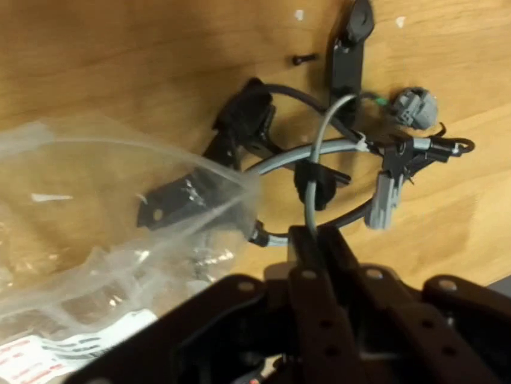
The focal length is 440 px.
Question: i need the depth for the grey connector at <414, 106>
Answer: 30.2 cm.

Question: Report the depth value at the tiny dark screw at <300, 59>.
Answer: 26.7 cm.

Question: What gripper opening do I need for the grey connector at <414, 106>?
Answer: 3.3 cm.

